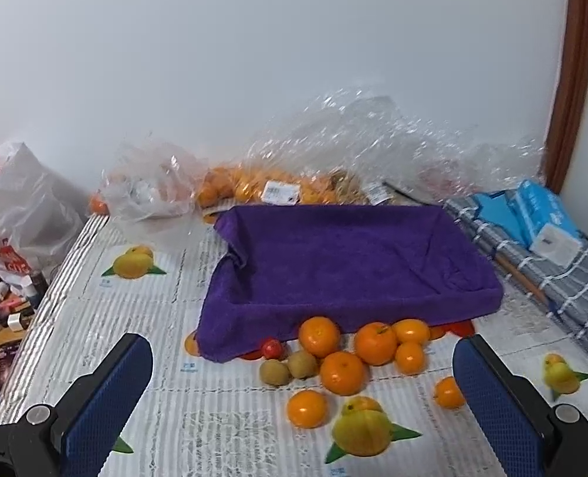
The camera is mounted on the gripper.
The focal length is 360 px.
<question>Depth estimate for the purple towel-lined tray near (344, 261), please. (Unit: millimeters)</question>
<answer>approximately 474mm</answer>
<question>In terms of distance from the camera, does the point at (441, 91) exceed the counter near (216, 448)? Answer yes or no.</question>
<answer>yes</answer>
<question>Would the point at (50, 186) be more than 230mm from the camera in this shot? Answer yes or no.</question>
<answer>yes</answer>
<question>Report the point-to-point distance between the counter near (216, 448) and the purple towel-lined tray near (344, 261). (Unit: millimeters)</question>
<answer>approximately 291mm</answer>
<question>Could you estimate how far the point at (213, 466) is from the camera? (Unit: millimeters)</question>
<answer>approximately 243mm</answer>
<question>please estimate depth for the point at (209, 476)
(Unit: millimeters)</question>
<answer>approximately 236mm</answer>
